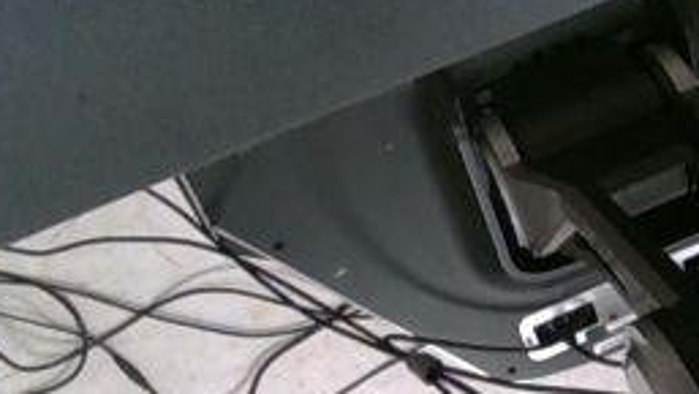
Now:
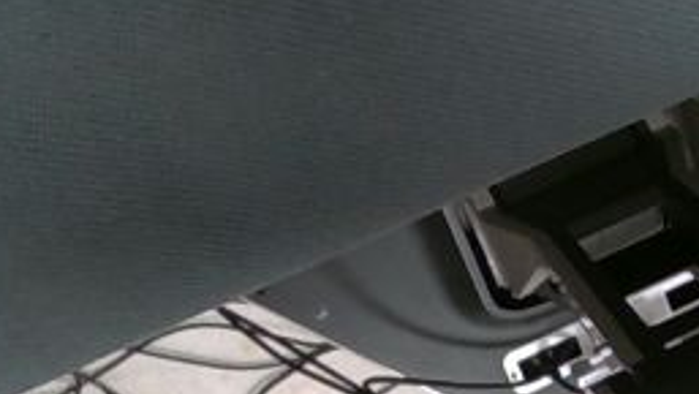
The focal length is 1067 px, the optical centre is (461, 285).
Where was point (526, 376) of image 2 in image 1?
[541, 341]
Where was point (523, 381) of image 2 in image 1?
[538, 346]
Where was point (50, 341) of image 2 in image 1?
[188, 125]
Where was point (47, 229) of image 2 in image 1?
out of view
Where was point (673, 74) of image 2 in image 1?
out of view
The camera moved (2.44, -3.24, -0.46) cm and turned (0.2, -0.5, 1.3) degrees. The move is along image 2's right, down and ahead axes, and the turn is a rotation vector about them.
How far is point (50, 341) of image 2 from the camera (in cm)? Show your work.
Same point in image 1: (188, 125)
Lens distortion: small
With the camera's turn undone = (188, 125) rotated by (-0.2, 0.5, -1.3) degrees = (195, 135)
Shift in y = 135 - 341 = -206 px
Pixels from centre = 135 - 285 = -150 px
Depth = (focal length * move down - pixels from centre * move ahead) / shift = (1067 * (-3.24) - (-150) * (-0.46)) / (-206) = (-3457.08 - 69) / (-206) = -3526.08 / (-206) = 17.1 cm
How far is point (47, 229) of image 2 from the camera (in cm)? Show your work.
Same point in image 1: out of view, so can't triangulate
Estimated depth: about 15.8 cm
